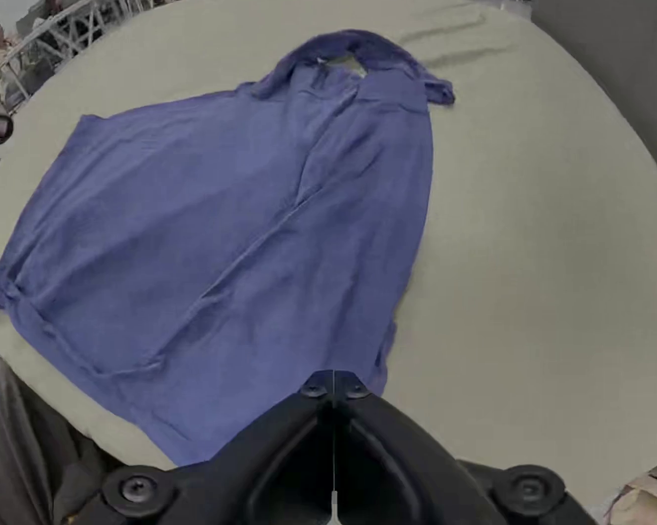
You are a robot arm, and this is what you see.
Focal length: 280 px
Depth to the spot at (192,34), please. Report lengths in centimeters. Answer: Around 49.1 cm.
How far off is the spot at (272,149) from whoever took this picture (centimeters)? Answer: Around 28.4 cm.
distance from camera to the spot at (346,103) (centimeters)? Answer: Around 30.2 cm.
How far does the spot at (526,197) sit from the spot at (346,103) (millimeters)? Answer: Around 232 mm.
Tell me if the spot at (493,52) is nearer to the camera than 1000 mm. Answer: Yes.
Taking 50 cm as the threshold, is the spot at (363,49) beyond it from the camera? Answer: No.
